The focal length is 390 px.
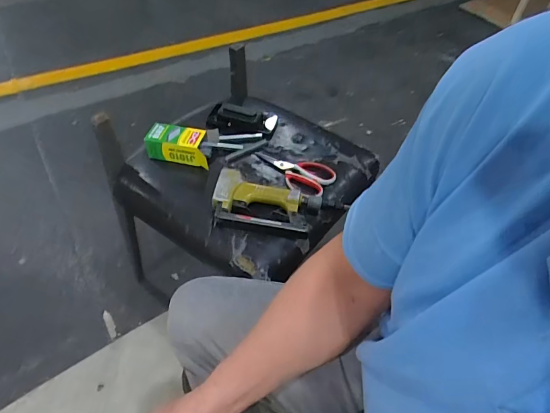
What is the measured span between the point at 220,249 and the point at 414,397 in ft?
1.656

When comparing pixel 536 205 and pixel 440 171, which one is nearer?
pixel 536 205

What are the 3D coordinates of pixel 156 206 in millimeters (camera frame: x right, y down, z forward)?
(-250, 1, 831)

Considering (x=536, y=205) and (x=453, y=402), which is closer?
(x=536, y=205)

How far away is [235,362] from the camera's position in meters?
0.444

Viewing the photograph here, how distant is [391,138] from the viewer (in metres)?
1.740

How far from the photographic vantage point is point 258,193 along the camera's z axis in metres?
0.770

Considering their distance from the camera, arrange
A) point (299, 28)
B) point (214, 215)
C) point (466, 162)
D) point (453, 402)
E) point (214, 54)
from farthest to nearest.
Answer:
point (299, 28) → point (214, 54) → point (214, 215) → point (453, 402) → point (466, 162)

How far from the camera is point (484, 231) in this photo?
237 mm

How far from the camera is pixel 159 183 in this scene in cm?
84.9

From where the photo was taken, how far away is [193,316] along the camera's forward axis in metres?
0.581

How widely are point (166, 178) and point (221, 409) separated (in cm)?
53.0

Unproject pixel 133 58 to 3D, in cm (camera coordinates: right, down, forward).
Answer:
(-71.2, -74.6, 197.8)

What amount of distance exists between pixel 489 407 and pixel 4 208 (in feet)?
5.482

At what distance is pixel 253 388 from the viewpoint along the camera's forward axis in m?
0.447

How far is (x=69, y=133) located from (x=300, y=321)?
1524 millimetres

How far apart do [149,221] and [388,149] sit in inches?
48.09

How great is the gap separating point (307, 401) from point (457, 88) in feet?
1.363

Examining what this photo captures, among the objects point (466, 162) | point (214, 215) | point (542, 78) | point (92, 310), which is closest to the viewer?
point (542, 78)

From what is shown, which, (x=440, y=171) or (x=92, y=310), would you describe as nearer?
(x=440, y=171)

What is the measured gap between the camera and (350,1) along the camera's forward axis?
2363 mm

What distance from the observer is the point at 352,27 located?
2.284m

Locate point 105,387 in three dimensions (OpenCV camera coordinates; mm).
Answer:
(-419, 448, 971)
